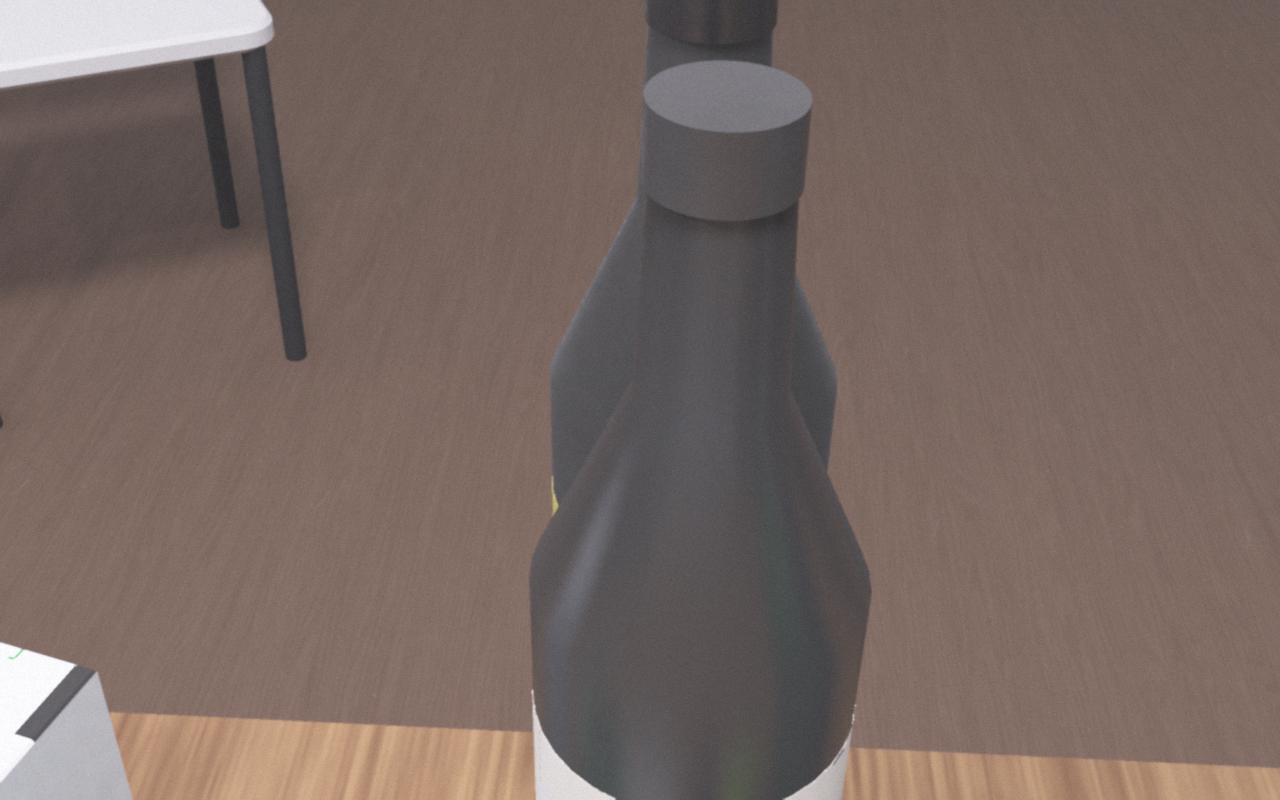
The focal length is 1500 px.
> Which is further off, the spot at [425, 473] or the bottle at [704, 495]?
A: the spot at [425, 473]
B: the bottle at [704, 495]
A: the spot at [425, 473]
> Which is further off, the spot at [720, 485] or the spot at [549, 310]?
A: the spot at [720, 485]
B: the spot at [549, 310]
B: the spot at [549, 310]
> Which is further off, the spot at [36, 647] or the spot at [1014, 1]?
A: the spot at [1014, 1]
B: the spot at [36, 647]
A: the spot at [1014, 1]
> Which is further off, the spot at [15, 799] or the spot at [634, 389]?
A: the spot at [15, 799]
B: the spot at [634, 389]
A: the spot at [15, 799]
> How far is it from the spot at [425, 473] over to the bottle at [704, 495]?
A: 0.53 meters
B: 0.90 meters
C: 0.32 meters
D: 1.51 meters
D: 1.51 meters
